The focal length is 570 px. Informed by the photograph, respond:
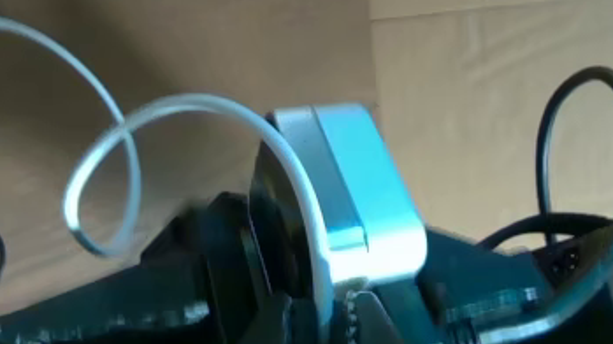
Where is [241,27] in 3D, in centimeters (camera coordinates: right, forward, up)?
(-6.2, 53.6, 13.8)

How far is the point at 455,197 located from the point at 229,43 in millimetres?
496

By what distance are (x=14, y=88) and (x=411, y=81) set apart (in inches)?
24.62

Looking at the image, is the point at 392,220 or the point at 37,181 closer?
the point at 392,220

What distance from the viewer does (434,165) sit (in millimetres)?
878

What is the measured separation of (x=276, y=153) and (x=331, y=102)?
2.017 ft

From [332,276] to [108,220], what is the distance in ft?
1.063

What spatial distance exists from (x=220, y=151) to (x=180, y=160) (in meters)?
0.056

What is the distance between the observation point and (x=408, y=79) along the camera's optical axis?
85.4 cm

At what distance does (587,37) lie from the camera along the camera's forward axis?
2.405ft

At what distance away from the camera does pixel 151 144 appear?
431 millimetres

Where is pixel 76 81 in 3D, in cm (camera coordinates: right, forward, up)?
(-14.7, 36.5, 5.8)

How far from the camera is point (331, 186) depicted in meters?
0.111

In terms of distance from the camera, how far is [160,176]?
44.0 centimetres

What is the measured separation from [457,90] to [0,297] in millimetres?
663

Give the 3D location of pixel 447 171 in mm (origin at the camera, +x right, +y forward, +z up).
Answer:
(215, 871, 3)

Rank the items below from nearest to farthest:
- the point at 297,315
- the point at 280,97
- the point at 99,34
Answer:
the point at 297,315
the point at 99,34
the point at 280,97

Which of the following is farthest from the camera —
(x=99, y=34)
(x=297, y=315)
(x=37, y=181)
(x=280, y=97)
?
(x=280, y=97)

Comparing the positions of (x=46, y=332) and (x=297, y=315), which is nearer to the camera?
(x=297, y=315)

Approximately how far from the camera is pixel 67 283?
36.7 cm

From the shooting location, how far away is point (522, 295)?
16.2 cm

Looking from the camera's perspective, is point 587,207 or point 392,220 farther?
point 587,207

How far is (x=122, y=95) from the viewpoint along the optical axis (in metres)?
0.402
